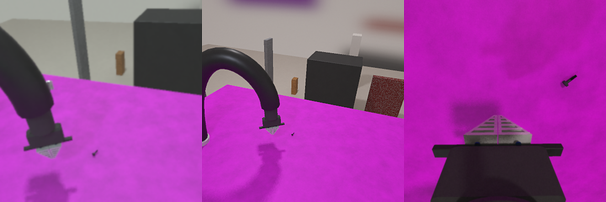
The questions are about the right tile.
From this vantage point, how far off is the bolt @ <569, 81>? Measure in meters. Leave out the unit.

0.189

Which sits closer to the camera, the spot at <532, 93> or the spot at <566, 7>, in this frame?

spot at <566, 7>

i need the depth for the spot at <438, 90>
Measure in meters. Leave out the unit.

0.181

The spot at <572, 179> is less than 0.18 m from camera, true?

No

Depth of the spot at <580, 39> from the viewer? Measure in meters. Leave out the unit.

0.171

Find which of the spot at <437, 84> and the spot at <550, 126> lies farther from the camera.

spot at <550, 126>

